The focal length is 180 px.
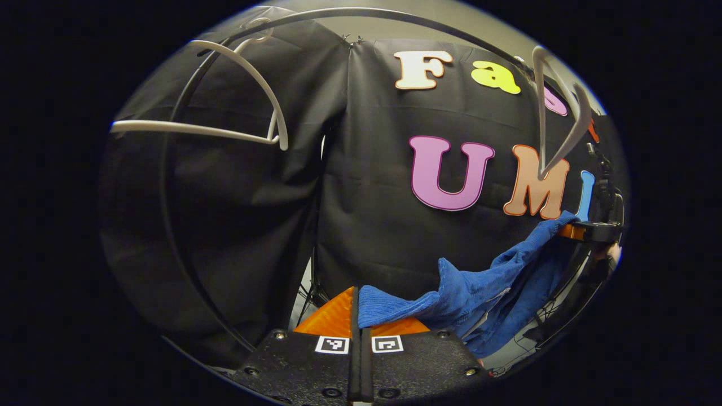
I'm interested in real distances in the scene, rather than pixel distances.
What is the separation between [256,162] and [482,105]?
2.585 feet

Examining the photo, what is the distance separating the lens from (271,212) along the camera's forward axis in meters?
0.467

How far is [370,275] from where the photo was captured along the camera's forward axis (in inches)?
29.35

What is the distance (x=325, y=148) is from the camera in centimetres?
72.5

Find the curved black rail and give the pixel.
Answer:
(169, 225)

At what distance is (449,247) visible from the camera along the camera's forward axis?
59.6 centimetres

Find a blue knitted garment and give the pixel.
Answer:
(479, 287)

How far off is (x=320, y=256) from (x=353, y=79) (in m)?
1.012

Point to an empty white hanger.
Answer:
[237, 101]

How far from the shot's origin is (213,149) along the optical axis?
0.273 m

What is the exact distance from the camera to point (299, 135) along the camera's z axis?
0.521 metres

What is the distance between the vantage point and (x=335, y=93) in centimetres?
62.3

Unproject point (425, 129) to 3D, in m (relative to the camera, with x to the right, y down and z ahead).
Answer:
(0.229, -0.313, 0.565)

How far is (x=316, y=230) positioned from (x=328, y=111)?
58.5 cm

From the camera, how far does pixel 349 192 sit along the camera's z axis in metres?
0.719

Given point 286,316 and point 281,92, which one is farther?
point 286,316

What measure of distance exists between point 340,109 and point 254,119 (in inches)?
16.16

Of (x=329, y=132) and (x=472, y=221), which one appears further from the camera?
(x=329, y=132)

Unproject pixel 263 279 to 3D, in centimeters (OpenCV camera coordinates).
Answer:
(-31.0, 26.3, 46.8)

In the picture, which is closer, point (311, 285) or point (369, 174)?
point (369, 174)
